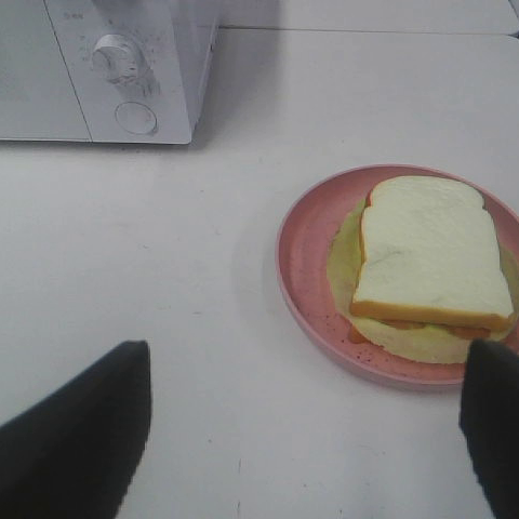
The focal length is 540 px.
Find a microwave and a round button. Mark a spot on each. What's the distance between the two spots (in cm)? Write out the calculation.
Microwave: pixel (91, 70), depth ~ 45.4 cm
Round button: pixel (134, 118), depth ~ 49.1 cm
Gap in the image plane ~ 3.9 cm
Depth gap = 49.1 - 45.4 = 3.7 cm
Distance = sqrt(gap in the image plane**2 + depth gap**2) = sqrt(3.9**2 + 3.7**2) = 5.4 cm
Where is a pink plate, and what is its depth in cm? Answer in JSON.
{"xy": [313, 222], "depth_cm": 46.1}
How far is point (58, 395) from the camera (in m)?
0.091
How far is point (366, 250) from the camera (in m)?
0.395
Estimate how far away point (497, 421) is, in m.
0.103
